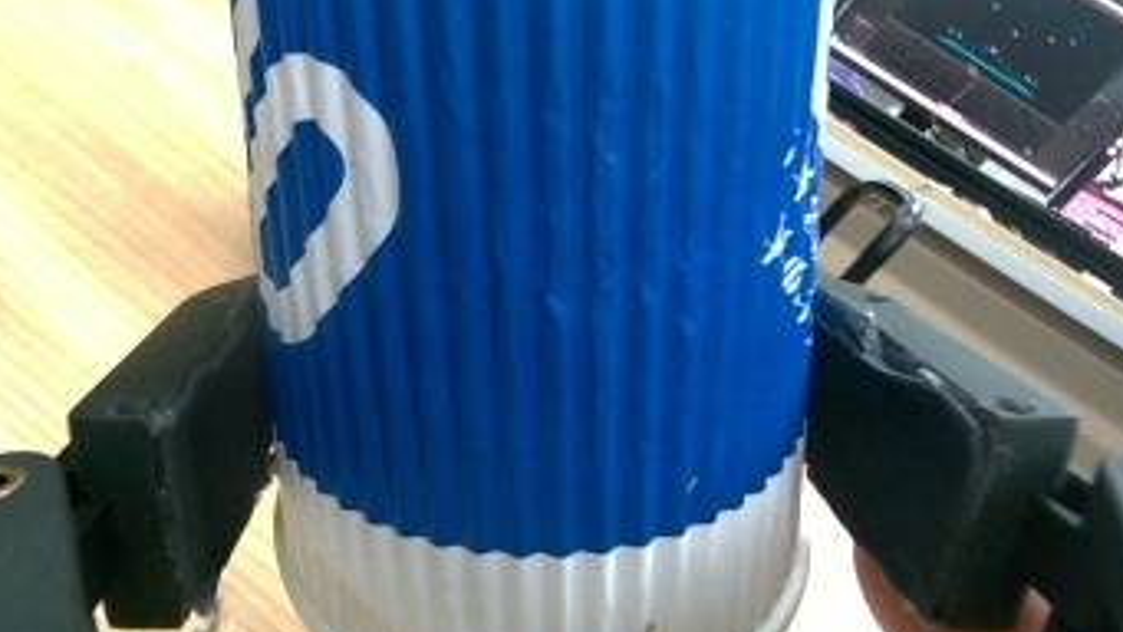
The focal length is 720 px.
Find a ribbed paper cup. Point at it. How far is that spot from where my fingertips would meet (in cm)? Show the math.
Where the fingertips would meet: at (528, 324), depth ≈ 11.2 cm
Ribbed paper cup: at (528, 57), depth ≈ 5.5 cm
Forward = object depth - fingertip depth = 5.5 - 11.2 = -5.7 cm
Right of the fingertips ≈ -0.5 cm
Down from the fingertips ≈ -2.4 cm
Straight-line distance = √(forward² + right² + down²) = √((-5.7)² + (-0.5)² + (-2.4)²) = 6.2 cm
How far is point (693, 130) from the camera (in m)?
0.058
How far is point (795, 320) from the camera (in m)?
0.071
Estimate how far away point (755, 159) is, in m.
0.061
